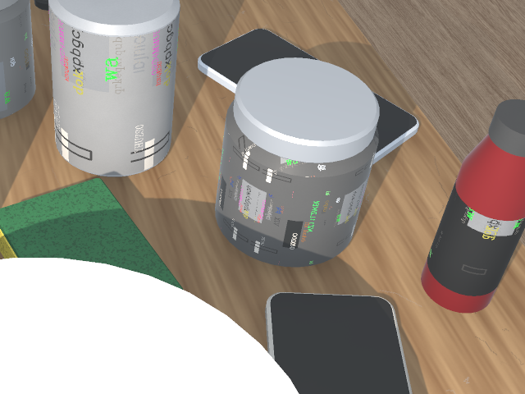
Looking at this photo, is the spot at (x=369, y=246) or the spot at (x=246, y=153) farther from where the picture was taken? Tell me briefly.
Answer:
The spot at (x=369, y=246) sits farther back.
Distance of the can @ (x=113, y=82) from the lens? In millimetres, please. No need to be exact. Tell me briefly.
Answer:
484mm or so.
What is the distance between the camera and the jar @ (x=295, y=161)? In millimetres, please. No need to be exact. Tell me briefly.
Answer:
I'd estimate 445mm.
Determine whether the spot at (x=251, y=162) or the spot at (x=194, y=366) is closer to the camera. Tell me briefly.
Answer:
The spot at (x=194, y=366).
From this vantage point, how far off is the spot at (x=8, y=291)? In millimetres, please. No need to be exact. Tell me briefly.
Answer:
Roughly 333mm.
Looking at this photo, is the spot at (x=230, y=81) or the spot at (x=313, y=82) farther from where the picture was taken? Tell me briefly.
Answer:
the spot at (x=230, y=81)
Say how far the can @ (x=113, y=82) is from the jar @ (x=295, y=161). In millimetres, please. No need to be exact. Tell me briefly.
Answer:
~118mm
